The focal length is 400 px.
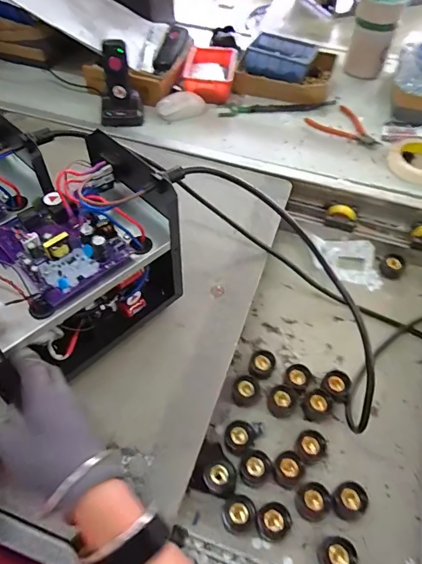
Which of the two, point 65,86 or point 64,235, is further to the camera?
point 65,86

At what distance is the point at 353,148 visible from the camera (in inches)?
29.75

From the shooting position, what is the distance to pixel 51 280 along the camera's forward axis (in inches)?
15.64

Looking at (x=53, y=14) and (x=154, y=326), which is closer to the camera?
(x=154, y=326)

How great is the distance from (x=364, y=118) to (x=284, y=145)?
0.676ft

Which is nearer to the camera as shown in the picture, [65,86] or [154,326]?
[154,326]

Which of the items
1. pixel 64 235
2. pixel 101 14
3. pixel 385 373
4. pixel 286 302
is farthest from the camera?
pixel 101 14

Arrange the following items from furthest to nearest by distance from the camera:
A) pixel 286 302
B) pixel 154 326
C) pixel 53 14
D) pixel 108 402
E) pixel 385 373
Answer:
pixel 53 14
pixel 286 302
pixel 385 373
pixel 154 326
pixel 108 402

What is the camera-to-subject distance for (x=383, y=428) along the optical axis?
531 mm

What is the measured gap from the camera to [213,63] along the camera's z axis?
2.891ft

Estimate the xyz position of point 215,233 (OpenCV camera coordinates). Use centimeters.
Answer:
(0.7, -7.6, 62.9)

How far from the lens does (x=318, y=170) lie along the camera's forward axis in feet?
2.36

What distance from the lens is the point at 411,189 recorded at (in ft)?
2.23

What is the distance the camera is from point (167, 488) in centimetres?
42.6

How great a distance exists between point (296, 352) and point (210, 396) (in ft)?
0.56

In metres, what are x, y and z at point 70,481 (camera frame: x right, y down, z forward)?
(-0.104, 0.147, 0.295)

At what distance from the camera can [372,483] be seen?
1.634 ft

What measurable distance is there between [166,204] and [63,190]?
4.46 inches

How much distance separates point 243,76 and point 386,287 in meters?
0.53

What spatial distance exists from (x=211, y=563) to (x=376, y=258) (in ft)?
1.70

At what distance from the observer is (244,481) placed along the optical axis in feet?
1.61

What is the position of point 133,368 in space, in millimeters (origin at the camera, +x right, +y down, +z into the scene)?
(-97, 107, 498)

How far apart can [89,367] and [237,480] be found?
0.748 ft
